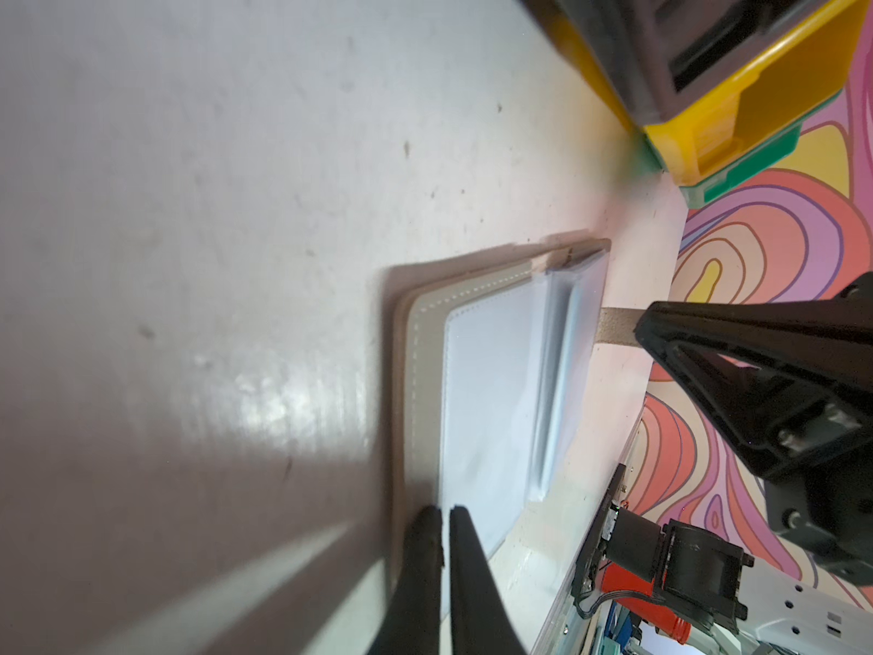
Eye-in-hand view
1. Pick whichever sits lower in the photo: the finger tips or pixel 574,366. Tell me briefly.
The finger tips are lower in the photo.
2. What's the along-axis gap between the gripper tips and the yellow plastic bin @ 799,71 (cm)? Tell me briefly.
Something like 13.2 centimeters.
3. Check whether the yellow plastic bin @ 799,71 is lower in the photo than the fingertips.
No.
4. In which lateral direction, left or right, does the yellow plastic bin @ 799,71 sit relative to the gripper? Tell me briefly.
Confirmed: right.
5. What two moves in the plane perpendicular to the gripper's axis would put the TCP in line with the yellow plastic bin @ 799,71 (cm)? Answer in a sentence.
It's 16.3 centimeters right and 10.8 centimeters up.
